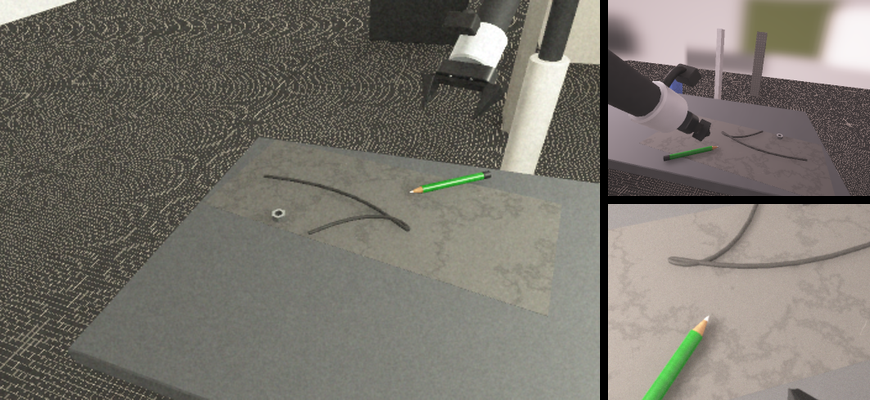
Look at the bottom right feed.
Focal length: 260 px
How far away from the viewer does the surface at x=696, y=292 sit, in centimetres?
26.5
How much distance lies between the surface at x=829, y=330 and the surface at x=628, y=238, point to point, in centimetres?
24.6
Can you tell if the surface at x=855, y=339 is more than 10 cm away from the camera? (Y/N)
Y
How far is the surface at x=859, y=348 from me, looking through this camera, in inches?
9.5
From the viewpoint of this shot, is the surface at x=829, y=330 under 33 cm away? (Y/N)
Y
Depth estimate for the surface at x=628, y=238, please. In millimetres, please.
303
